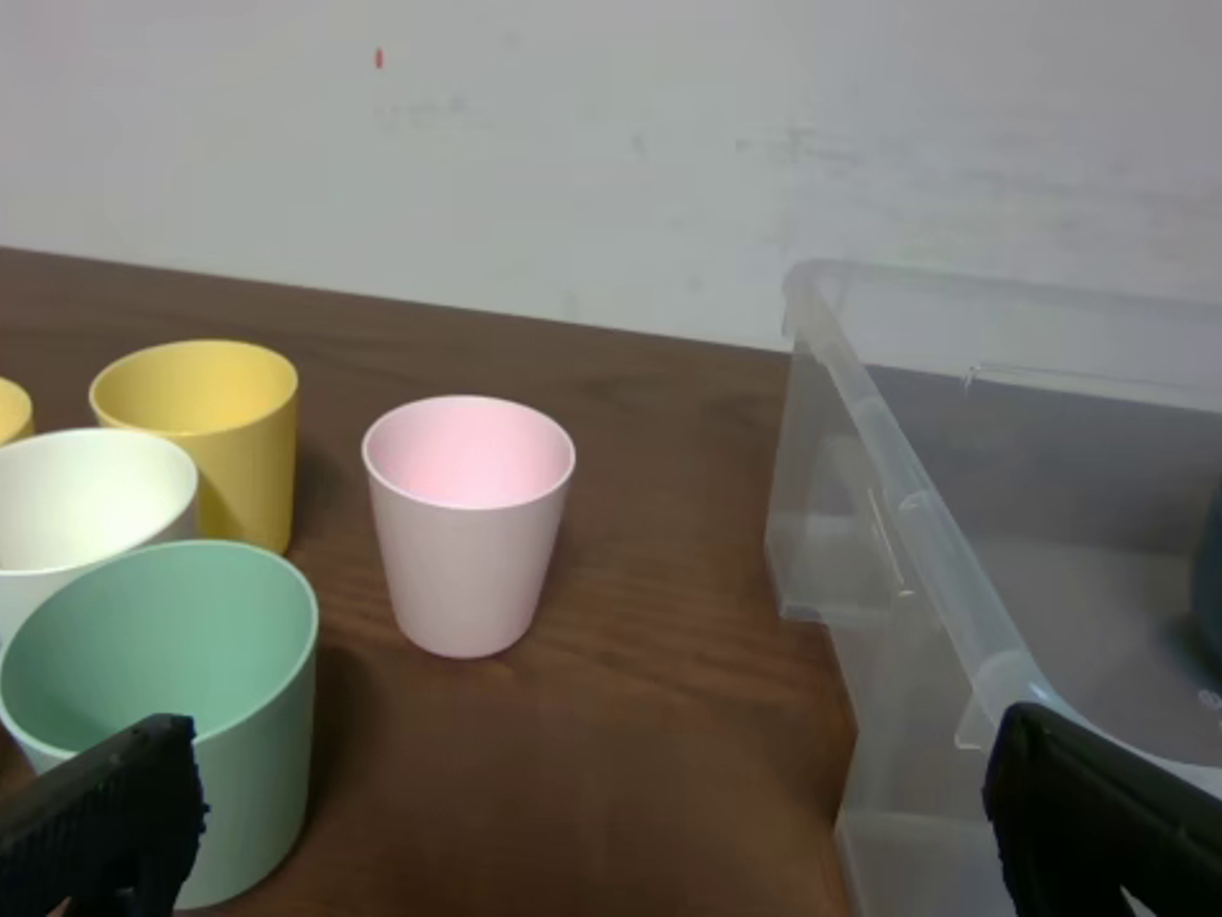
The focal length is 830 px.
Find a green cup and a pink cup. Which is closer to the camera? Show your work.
Green cup: pixel (179, 632), depth: about 25.4 cm
Pink cup: pixel (467, 457), depth: about 34.2 cm
Depths: 25.4 < 34.2
Closer: green cup
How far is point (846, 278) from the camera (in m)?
0.35
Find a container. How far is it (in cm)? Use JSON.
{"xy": [1022, 419], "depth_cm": 38.8}
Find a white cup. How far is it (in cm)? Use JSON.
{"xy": [77, 495], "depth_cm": 29.1}
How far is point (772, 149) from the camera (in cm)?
54.0
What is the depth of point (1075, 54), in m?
0.49
